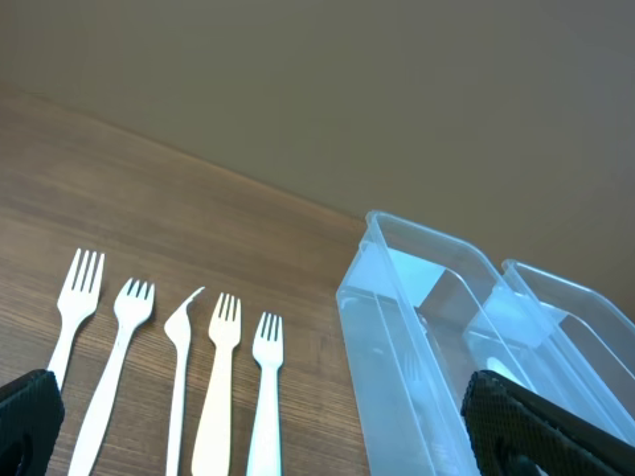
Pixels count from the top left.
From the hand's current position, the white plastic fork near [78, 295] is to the left.
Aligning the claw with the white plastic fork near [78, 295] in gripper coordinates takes 6 in left and 4 in down.
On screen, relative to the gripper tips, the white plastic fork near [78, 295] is higher.
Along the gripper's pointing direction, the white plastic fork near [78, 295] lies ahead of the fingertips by 8 in.
